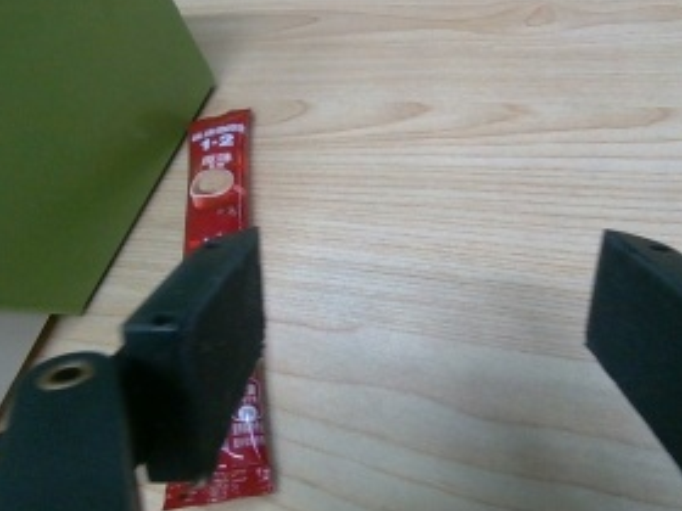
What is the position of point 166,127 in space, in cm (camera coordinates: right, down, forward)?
(-6.8, -5.1, 21.2)

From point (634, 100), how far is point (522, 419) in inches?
4.77

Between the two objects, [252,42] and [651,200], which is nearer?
[651,200]

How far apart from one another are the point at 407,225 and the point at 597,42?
0.363ft

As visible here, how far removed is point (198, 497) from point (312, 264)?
74 mm

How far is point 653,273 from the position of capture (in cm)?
7.9

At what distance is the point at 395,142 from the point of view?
7.72 inches

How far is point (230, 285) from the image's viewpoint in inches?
3.36

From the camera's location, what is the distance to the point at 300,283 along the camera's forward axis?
17.1cm

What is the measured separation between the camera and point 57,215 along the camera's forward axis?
0.170 meters

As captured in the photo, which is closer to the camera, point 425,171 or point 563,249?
point 563,249

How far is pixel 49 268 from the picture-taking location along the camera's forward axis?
17.0 cm

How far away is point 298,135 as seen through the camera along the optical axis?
0.695ft

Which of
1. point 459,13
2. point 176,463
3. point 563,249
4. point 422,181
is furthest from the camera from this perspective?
point 459,13

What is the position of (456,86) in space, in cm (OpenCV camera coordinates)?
(4.6, -6.7, 20.5)

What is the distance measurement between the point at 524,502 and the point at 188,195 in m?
0.148

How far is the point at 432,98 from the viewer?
204mm

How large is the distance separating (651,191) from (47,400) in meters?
0.164

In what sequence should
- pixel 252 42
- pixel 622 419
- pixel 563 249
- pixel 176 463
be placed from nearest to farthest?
pixel 176 463
pixel 622 419
pixel 563 249
pixel 252 42

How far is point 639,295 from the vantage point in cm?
8.2

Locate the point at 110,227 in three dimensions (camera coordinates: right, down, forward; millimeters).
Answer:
(-80, -10, 191)

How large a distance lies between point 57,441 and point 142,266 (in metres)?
0.142

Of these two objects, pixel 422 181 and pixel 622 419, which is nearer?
pixel 622 419
